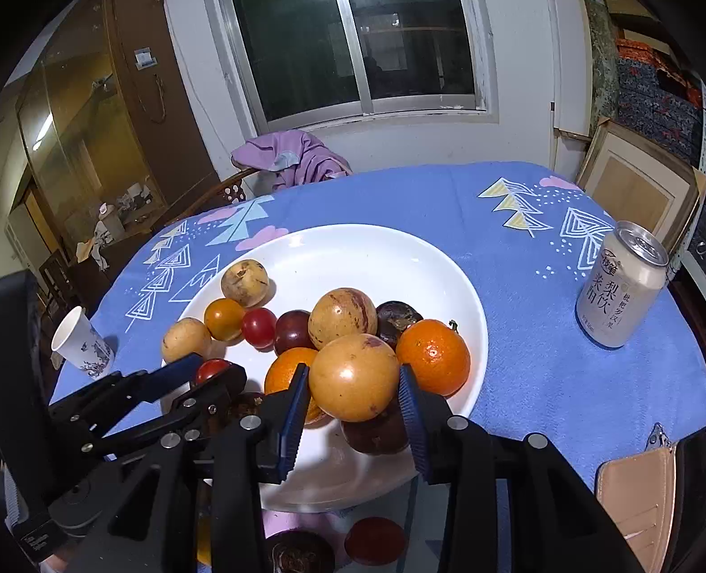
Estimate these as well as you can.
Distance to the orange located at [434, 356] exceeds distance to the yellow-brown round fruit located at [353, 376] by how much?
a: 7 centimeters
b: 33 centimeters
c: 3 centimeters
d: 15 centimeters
c
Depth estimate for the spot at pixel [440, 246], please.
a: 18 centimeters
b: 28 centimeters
b
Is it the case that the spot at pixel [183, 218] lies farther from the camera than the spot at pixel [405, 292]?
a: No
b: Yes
b
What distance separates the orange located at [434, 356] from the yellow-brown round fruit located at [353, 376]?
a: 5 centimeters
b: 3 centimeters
a
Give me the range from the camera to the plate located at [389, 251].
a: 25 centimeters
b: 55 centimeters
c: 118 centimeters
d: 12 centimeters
a
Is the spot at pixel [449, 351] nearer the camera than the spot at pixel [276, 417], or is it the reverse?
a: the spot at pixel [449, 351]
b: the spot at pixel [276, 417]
b
